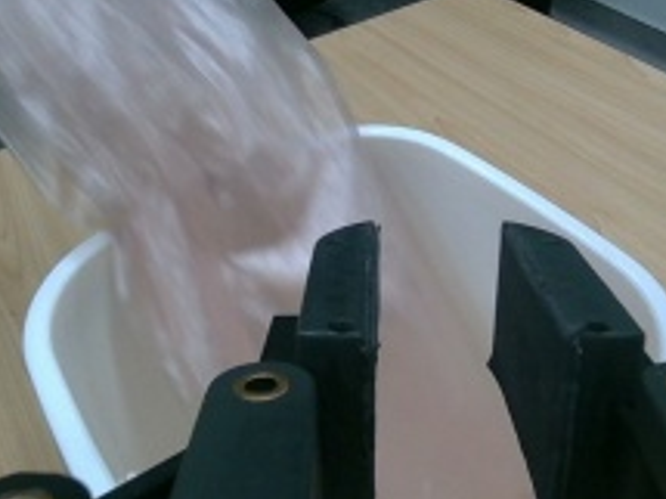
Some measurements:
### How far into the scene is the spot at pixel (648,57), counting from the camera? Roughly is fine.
Its depth is about 1.52 m.

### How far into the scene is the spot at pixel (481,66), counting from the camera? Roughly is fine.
Its depth is about 0.53 m.

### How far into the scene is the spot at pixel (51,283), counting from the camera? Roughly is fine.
Its depth is about 0.17 m.

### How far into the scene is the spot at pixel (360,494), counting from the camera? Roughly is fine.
Its depth is about 0.07 m.

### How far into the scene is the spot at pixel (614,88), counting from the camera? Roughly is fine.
Its depth is about 0.49 m.

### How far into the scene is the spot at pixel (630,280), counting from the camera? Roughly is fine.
Its depth is about 0.15 m.

